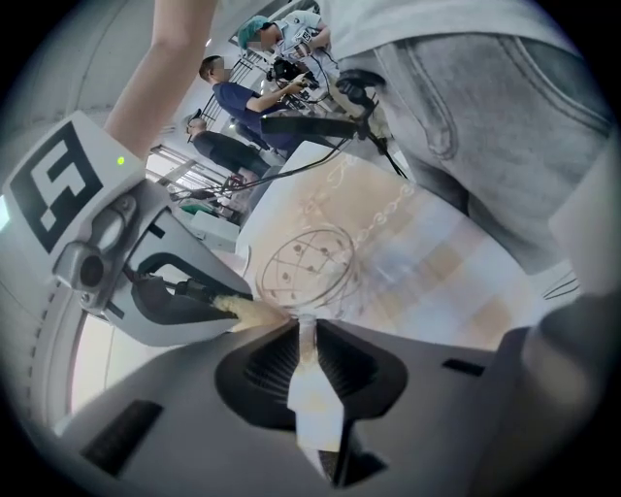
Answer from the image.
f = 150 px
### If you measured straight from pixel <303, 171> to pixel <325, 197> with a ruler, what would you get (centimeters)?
20.8

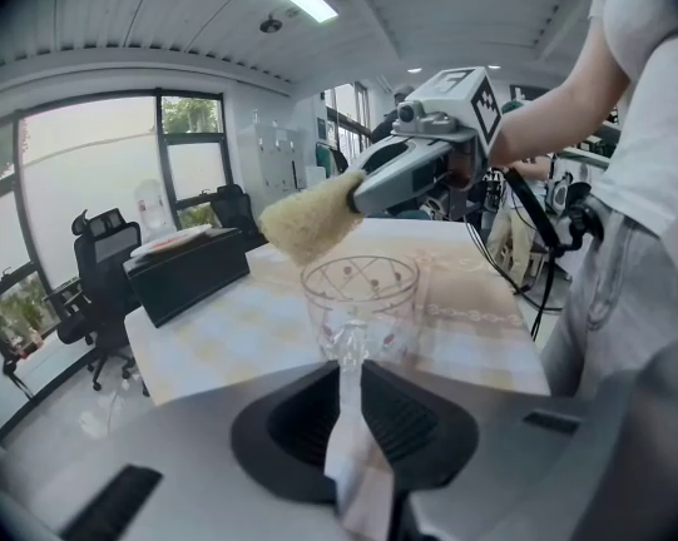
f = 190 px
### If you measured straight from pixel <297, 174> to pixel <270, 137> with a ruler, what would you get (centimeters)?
66.5

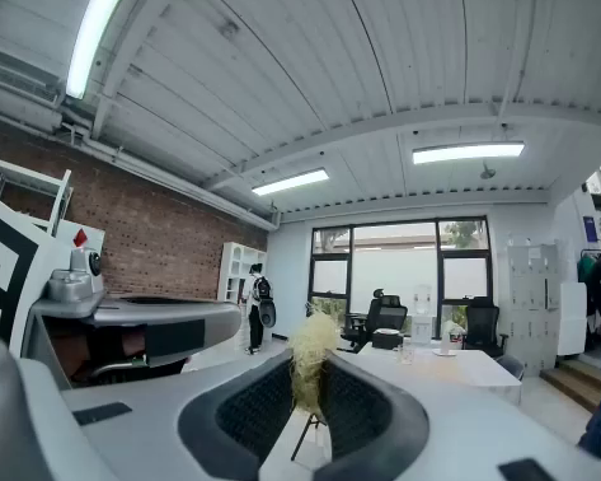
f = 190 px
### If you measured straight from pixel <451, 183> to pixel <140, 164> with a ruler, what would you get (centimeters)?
463.2

